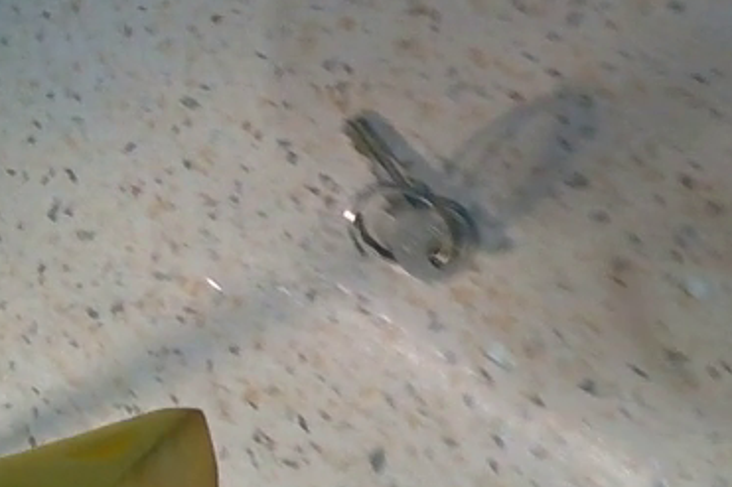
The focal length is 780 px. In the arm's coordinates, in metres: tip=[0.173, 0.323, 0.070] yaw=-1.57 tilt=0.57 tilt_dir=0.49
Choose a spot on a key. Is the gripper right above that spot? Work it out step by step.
Key: at (407, 211)
Spot straight below the gripper: (582, 351)
Offset right in the picture ~ -0.036 m
Offset up in the picture ~ 0.027 m
Picture right, in the arm's axes = (cos(yaw), sin(yaw)) = (cos(-1.57), sin(-1.57)) = (0.001, -1.000)
Picture up, in the arm's axes = (-sin(yaw), cos(yaw)) = (1.000, 0.001)
Move = offset right * picture right + offset up * picture up = -0.036 * (0.001, -1.000) + 0.027 * (1.000, 0.001) = (0.027, 0.036) m
Target = tip + move = (0.173, 0.323) + (0.027, 0.036) = (0.200, 0.359) m
Length of the move = sqrt(0.027**2 + 0.036**2) = 0.045 m
Lined up (within 0.02 m)? 0.045 >= 0.02, so no
